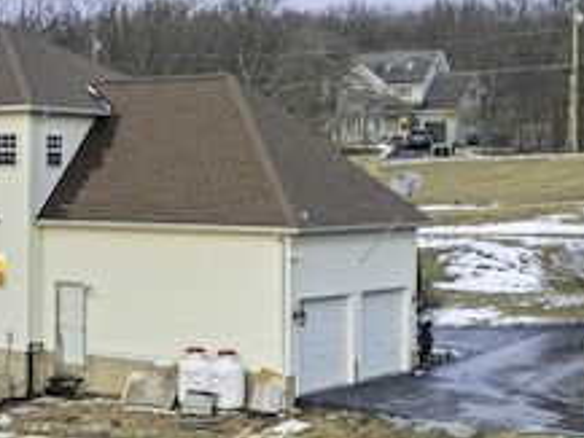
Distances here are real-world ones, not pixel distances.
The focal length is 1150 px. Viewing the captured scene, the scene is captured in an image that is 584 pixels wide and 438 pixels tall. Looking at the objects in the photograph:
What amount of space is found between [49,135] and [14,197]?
1.67 m

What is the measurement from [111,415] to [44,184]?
6.06m

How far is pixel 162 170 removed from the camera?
84.6 ft

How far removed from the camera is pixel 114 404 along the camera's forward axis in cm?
2395

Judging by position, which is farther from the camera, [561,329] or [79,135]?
[561,329]

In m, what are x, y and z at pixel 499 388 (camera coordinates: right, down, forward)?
(4.24, 3.57, 25.28)

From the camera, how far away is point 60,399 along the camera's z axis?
81.8 feet

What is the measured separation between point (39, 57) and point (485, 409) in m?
13.5

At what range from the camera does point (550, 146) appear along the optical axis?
247ft

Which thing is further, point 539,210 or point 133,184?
point 539,210

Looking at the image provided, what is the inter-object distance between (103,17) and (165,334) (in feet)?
142

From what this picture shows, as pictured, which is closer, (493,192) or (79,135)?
(79,135)

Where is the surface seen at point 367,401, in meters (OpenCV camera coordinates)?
(1.45, 3.65, 23.49)

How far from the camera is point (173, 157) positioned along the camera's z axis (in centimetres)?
2605

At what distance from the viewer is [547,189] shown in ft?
185

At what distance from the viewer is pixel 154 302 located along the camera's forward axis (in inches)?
972

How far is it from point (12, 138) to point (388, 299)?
935cm

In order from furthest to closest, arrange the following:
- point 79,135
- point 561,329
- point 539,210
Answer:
1. point 539,210
2. point 561,329
3. point 79,135

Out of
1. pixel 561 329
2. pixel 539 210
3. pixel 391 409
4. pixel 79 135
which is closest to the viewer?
pixel 391 409

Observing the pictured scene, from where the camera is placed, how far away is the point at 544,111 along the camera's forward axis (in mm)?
76554

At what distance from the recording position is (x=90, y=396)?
2496cm

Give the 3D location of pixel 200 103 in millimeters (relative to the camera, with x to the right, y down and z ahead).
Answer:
(-2136, -2695, 26950)

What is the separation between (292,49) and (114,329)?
1778 inches
